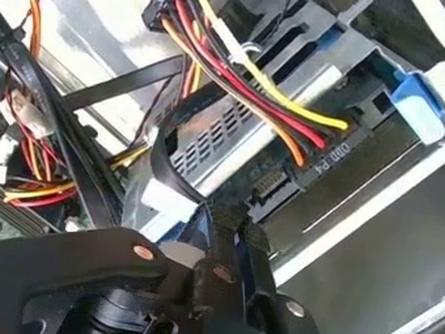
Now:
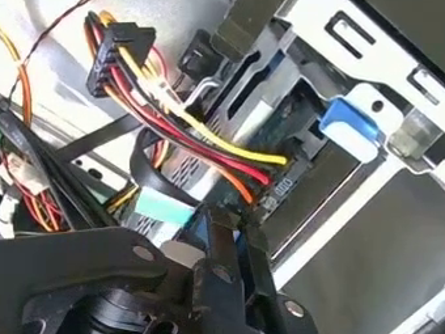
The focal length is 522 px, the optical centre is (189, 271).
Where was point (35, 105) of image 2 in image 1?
[41, 45]
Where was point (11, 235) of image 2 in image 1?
[2, 181]
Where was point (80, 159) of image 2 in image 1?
[78, 112]
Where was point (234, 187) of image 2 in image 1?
[286, 152]
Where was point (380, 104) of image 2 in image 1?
out of view
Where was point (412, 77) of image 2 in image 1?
out of view
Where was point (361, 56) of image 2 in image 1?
out of view
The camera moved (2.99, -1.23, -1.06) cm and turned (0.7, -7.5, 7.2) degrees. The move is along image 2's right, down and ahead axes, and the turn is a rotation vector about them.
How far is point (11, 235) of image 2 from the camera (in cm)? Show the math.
Match in image 1: (2, 181)
Lens distortion: small
With the camera's turn undone = (2, 181) rotated by (-0.7, 7.5, -7.2) degrees = (67, 210)
Parallax in x = 67 - 11 = 56 px
Pixels from centre = 67 - 189 = -122 px
Depth = (focal length * move right - pixels from centre * move ahead) / parallax = (522 * 2.99 - (-122) * (-1.06)) / 56 = (1560.78 - 129.32) / 56 = 1431.46 / 56 = 25.6 cm
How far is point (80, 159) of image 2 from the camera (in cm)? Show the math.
Match in image 1: (78, 112)
Lens distortion: small
With the camera's turn undone = (78, 112) rotated by (-0.7, 7.5, -7.2) degrees = (130, 133)
Parallax in x = 130 - 80 = 50 px
Pixels from centre = 130 - 189 = -59 px
Depth = (focal length * move right - pixels from centre * move ahead) / parallax = (522 * 2.99 - (-59) * (-1.06)) / 50 = (1560.78 - 62.54) / 50 = 1498.24 / 50 = 30.0 cm
